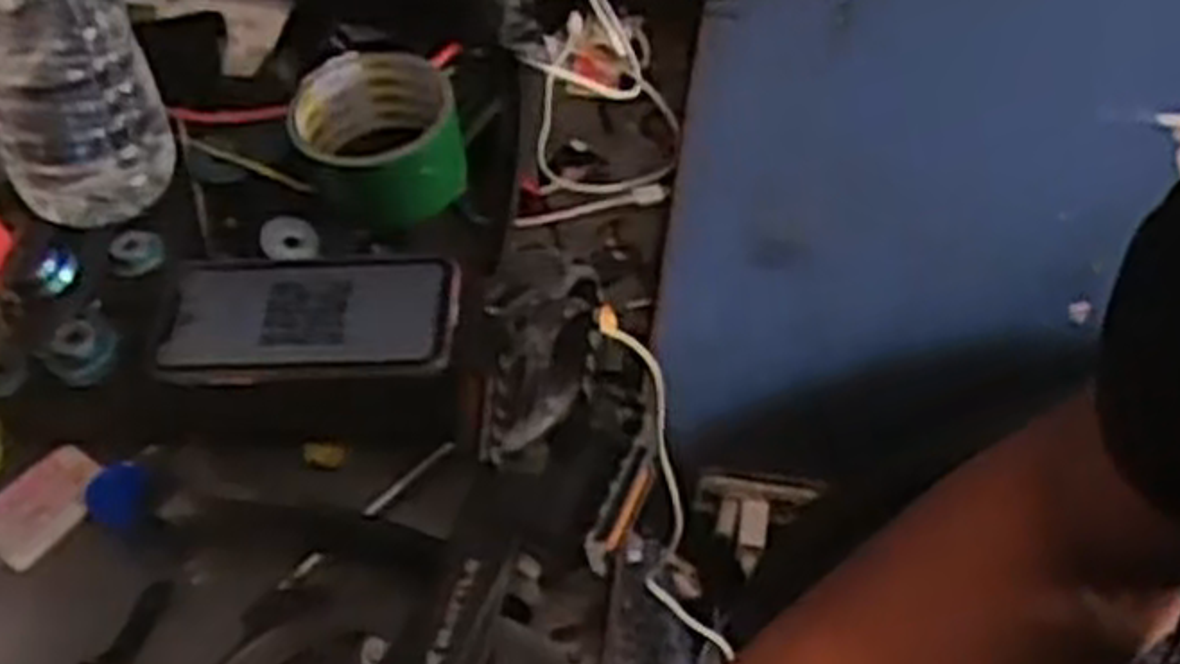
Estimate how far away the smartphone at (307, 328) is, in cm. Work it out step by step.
Opposite edges: (165, 325), (457, 318)
Real size across the view ≈ 14.6 cm
Size in the image = √((457 − 165)² + (325 − 318)²) = 292 px
Focal length ≈ 1420 px
Distance from the camera = focal length × real size / size in the image = 1420 × 14.6 / 292 = 71.0 cm
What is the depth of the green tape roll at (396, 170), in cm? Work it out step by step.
Opposite edges: (291, 139), (464, 141)
Real size across the view ≈ 9.1 cm
Size in the image = √((464 − 291)² + (141 − 139)²) = 173 px
Distance from the camera = focal length × real size / size in the image = 1420 × 9.1 / 173 = 74.7 cm
